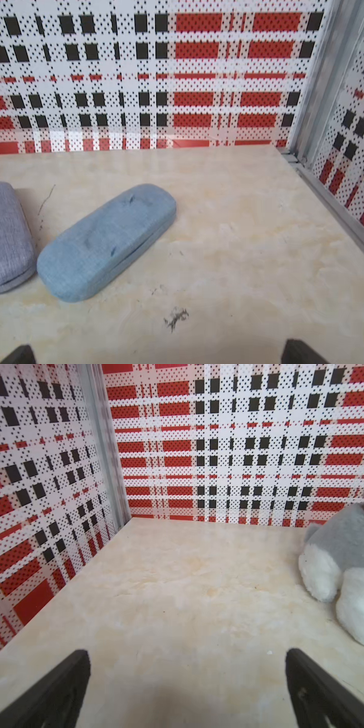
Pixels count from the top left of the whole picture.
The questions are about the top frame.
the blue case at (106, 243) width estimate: 64 mm
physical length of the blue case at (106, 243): 162 mm
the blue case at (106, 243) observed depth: 243 mm
